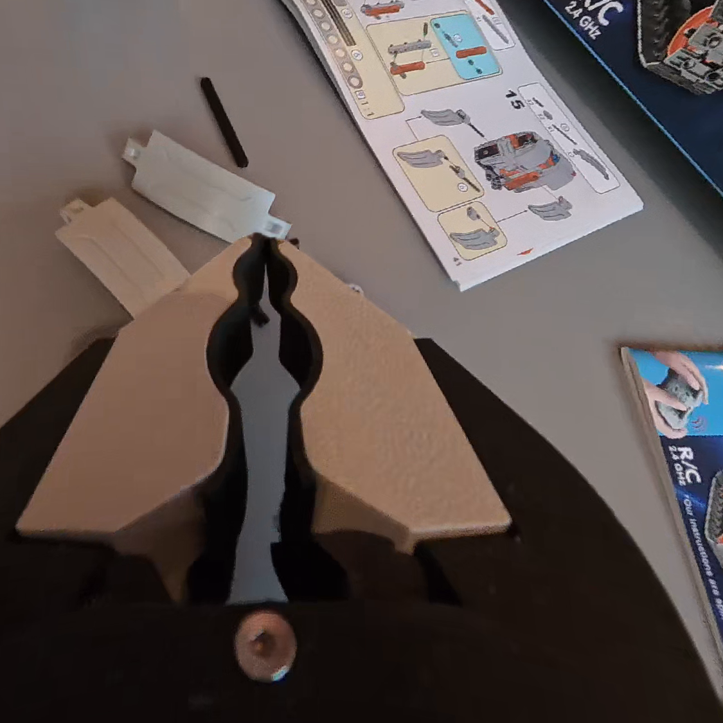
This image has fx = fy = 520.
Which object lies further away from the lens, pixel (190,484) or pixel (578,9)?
Pixel (578,9)
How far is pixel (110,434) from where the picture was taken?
7.4 cm
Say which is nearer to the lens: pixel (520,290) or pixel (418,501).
Pixel (418,501)
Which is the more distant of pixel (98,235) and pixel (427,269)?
Pixel (427,269)
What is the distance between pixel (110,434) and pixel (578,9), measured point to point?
30.9 cm
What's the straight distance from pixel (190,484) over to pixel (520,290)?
19.3 cm
